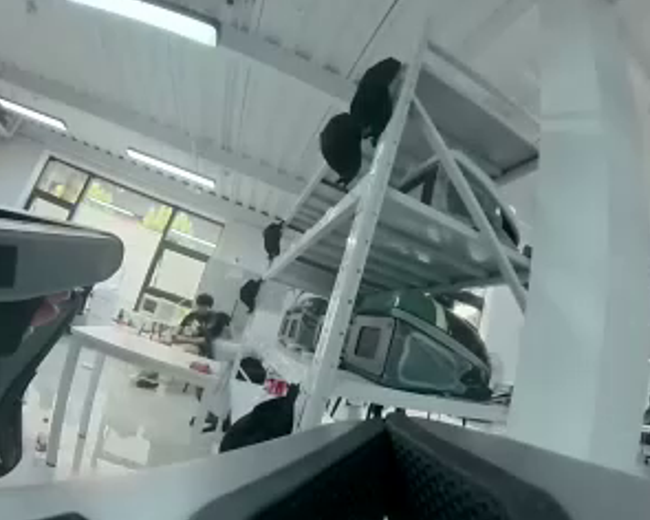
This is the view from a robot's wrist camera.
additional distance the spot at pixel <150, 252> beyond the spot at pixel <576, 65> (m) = 3.95
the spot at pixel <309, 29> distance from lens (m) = 1.95
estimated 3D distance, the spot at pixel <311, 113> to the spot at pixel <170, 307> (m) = 3.37
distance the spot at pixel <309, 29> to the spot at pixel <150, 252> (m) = 3.89
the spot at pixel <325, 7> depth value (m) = 1.75
